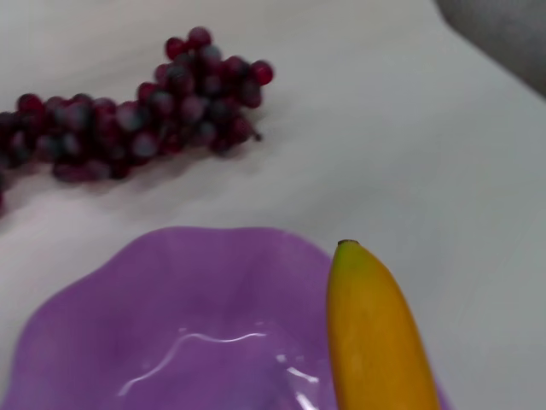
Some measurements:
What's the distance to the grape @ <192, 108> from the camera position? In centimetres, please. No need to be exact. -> About 34 centimetres.
